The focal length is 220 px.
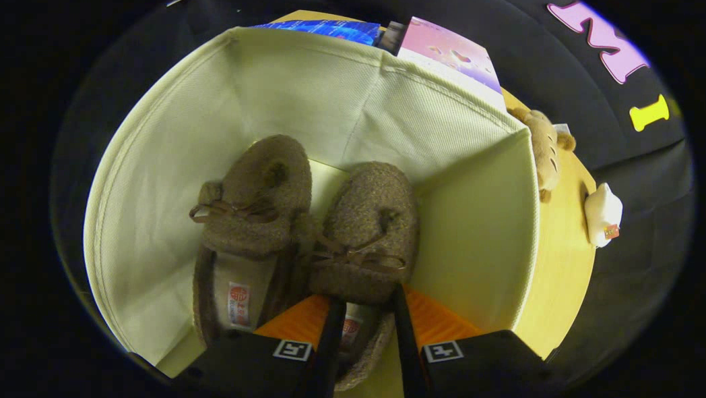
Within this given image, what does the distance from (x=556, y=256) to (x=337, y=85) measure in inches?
20.44

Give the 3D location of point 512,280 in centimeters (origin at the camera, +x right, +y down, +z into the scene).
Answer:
(8.0, 4.8, 8.3)

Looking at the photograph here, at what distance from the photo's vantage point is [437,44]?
0.752ft

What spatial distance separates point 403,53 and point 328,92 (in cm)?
16.8

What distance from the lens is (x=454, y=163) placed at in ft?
0.477

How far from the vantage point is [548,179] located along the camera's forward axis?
0.875 feet

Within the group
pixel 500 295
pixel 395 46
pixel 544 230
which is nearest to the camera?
pixel 500 295

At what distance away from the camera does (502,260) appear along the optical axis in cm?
9.5

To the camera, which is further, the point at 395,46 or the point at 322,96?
the point at 395,46

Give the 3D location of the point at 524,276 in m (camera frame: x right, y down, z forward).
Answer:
(0.083, 0.044, 0.078)

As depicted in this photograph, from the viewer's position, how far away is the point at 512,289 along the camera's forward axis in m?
0.080

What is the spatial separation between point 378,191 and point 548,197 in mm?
365

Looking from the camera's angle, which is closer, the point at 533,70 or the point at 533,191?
the point at 533,191

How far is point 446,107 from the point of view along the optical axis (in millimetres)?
106

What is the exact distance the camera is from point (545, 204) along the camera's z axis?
0.322 metres

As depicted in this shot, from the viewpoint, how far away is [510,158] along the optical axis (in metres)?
0.108

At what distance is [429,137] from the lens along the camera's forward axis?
5.16 inches

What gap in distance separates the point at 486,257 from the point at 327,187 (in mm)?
149

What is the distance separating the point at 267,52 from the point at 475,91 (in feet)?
0.795

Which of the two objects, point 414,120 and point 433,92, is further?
point 414,120

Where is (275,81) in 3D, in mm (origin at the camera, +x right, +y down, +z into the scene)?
(-52, -86, 118)

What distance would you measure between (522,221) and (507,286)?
1.58 inches

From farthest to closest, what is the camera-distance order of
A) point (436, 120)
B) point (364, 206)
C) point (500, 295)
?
point (364, 206)
point (436, 120)
point (500, 295)
